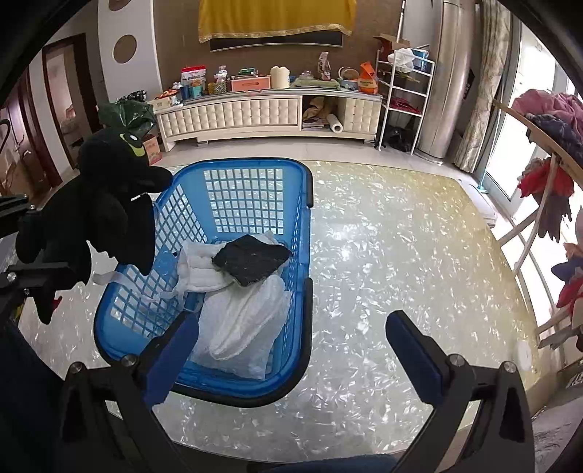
Question: Depth-wise, which is further back, the blue basket at column 299, row 277 or point column 237, row 112?
Answer: point column 237, row 112

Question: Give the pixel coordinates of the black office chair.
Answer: I can't see the black office chair here.

Question: Tell me the distance from the viewpoint to the long white cabinet at column 233, row 116.
Answer: 136.6cm

Question: Quick one: depth of the dark folded cloth at column 251, row 258?
Answer: 27.0cm

